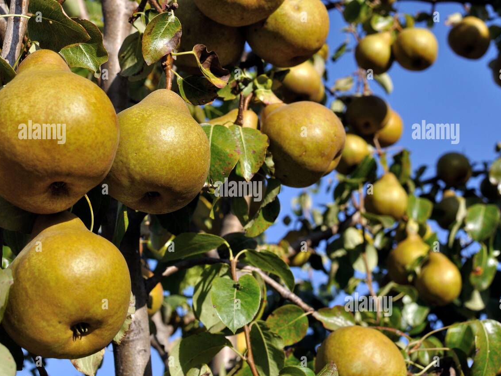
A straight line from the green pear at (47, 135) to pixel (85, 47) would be 14.5cm long.
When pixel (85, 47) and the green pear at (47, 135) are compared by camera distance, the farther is pixel (85, 47).
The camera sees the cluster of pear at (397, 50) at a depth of 131.9cm.
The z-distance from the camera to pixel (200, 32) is 75.7cm.
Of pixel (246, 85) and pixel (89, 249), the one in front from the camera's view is pixel (89, 249).
